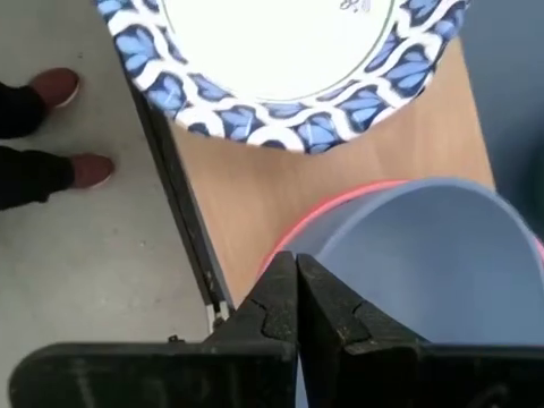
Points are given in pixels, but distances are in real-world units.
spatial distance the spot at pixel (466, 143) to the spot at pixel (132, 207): 99.4 cm.
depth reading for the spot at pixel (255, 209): 24.6 cm.
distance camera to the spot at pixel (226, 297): 28.1 cm.
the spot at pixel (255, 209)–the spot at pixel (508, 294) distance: 14.9 cm.
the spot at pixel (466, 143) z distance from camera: 25.2 cm.
